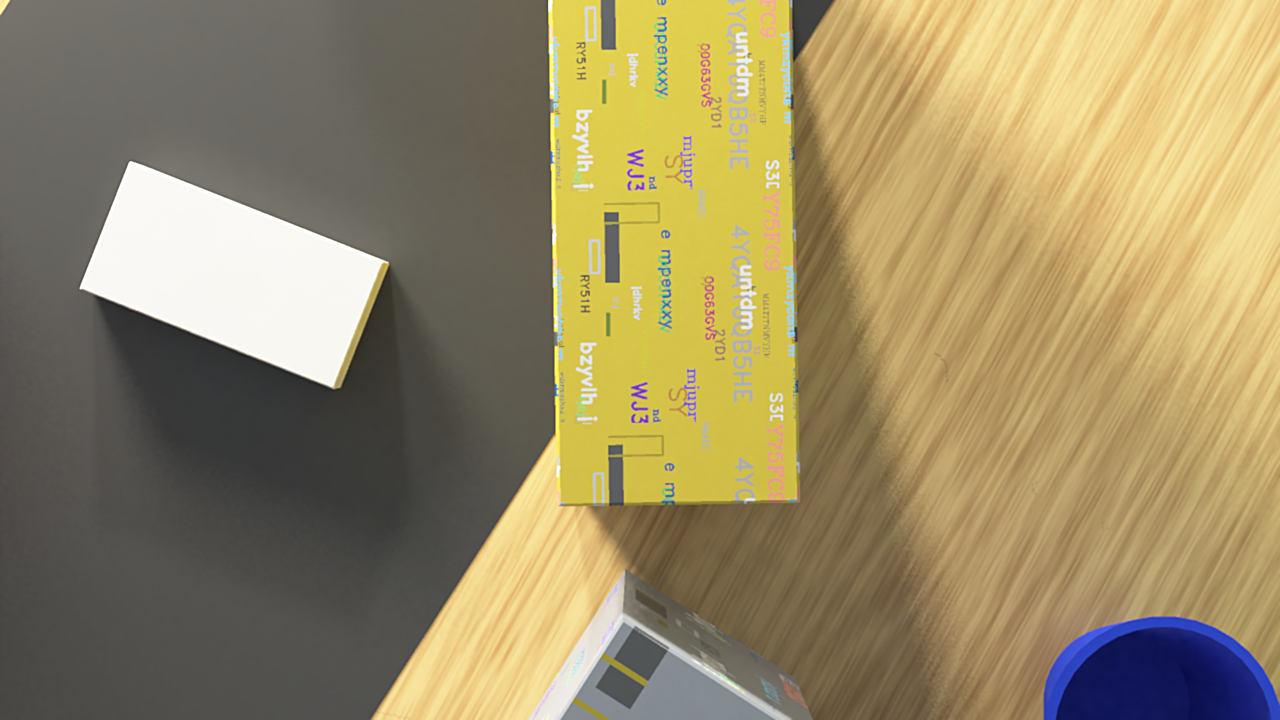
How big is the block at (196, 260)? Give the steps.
True size ≈ 8.2 cm
Endpoints: (105, 224), (363, 327)
Apparent size = √((363 - 105)² + (327 - 224)²) = 278 px
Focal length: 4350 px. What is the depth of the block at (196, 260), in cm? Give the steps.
Distance from the camera = focal length · true size / apparent size = 4350 · 8.2 / 278 = 128.3 cm
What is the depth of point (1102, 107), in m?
1.31
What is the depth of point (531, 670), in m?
1.31
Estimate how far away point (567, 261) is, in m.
1.11
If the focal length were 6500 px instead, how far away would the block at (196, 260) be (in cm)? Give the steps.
Distance from the camera = focal length · true size / apparent size = 6500 · 8.2 / 278 = 191.7 cm
